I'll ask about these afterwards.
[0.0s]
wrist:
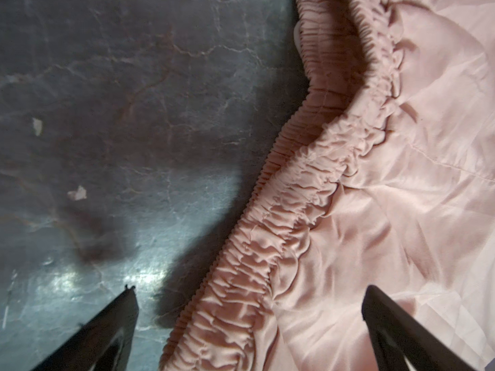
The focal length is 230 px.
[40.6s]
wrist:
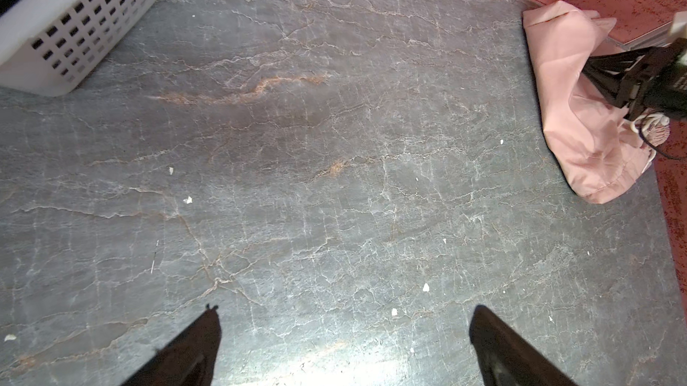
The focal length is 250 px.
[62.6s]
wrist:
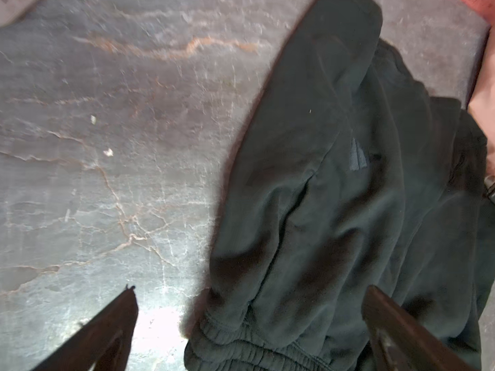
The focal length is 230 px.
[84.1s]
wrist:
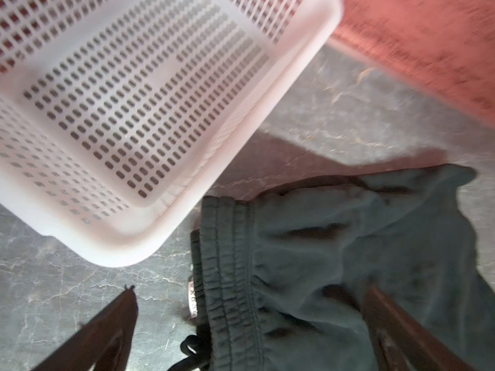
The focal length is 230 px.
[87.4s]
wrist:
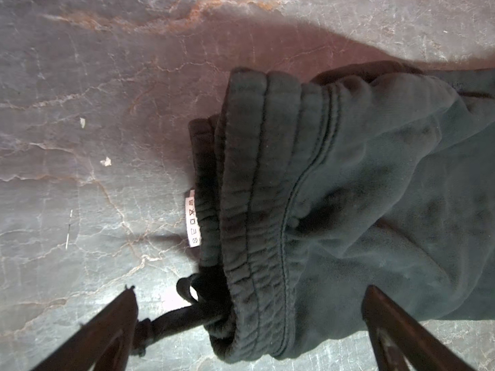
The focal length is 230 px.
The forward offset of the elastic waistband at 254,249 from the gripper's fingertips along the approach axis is 3.5 cm.
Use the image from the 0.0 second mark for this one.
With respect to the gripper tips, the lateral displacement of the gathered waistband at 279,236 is 1.7 cm right.
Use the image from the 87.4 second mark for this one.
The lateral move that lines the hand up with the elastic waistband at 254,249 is 0.4 cm right.
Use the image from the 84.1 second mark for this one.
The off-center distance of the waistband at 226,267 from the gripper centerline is 2.0 cm left.
